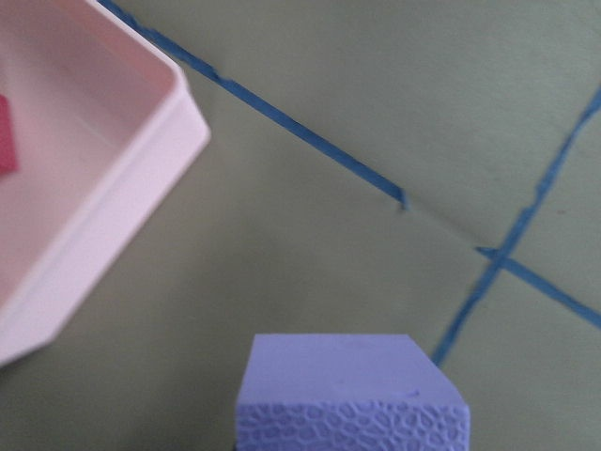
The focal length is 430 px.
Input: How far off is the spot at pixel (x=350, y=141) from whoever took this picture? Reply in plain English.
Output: It's 0.359 m away.
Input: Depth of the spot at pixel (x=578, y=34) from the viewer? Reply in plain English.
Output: It's roughly 0.349 m from the lens.
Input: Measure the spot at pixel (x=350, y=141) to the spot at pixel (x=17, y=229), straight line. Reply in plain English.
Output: roughly 0.294 m
